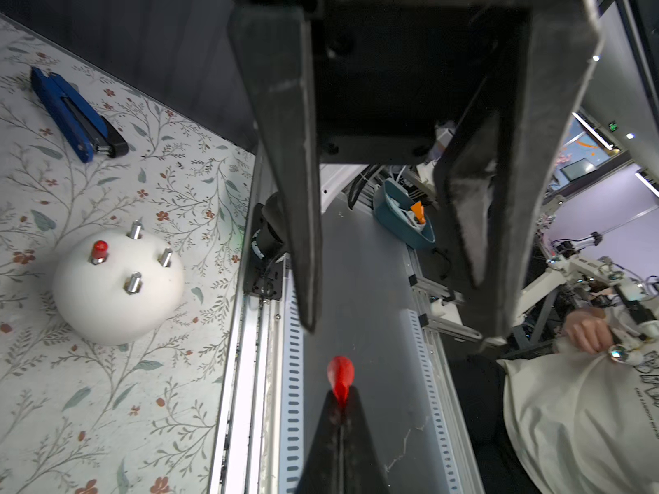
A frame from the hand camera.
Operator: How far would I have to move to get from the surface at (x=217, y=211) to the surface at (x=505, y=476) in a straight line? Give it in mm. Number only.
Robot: 926
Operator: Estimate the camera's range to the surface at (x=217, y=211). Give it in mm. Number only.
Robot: 528
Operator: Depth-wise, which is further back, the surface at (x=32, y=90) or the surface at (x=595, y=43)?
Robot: surface at (x=32, y=90)
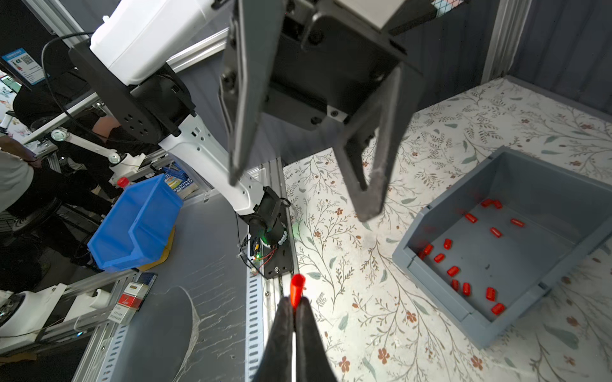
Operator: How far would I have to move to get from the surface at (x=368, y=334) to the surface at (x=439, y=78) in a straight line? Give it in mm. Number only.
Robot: 712
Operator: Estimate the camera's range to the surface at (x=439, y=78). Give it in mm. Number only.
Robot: 671
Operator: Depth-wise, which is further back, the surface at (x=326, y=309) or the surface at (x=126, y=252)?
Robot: surface at (x=126, y=252)
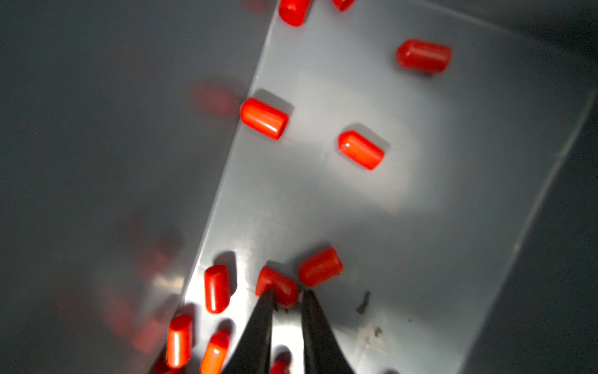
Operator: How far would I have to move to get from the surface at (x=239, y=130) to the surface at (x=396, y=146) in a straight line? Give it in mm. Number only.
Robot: 68
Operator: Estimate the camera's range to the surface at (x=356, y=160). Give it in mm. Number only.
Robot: 85
